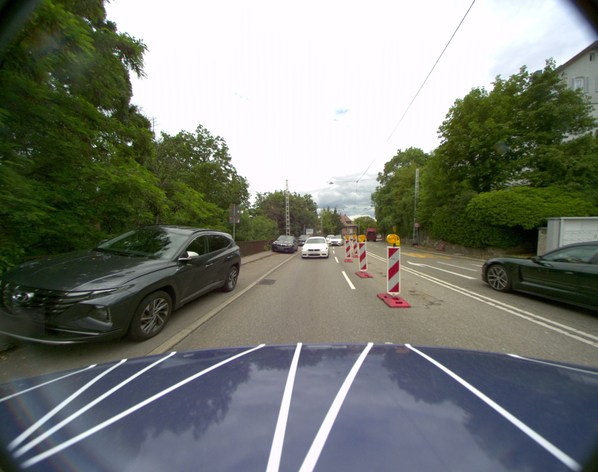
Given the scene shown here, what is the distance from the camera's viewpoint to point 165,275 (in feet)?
11.1

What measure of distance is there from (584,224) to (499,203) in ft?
11.1

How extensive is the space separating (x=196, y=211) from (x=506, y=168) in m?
20.2

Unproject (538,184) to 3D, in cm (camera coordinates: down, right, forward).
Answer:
(-320, 1420, 1254)

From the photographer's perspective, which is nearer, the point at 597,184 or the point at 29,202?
the point at 29,202

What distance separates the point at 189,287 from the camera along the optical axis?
3928mm

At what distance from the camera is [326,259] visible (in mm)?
14041

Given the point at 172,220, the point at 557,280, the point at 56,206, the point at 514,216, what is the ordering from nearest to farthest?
1. the point at 56,206
2. the point at 557,280
3. the point at 172,220
4. the point at 514,216

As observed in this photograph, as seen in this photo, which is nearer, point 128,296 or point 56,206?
point 128,296

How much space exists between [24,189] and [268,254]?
12615 mm

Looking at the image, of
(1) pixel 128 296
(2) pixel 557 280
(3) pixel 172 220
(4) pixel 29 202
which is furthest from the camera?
(3) pixel 172 220

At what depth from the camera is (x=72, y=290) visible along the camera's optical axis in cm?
252

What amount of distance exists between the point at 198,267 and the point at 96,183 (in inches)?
106

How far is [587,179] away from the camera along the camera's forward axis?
468 inches

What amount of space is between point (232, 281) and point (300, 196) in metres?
45.6

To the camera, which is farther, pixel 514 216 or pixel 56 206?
pixel 514 216

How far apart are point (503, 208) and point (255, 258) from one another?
1497 cm

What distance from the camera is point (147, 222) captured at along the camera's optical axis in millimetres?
4899

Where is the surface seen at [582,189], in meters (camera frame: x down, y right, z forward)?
(-2.70, 15.71, 11.67)

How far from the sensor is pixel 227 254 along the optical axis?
18.4ft

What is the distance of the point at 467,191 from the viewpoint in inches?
617

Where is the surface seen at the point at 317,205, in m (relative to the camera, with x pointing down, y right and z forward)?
(-7.49, 3.94, 47.39)

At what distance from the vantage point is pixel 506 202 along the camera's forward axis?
39.3ft
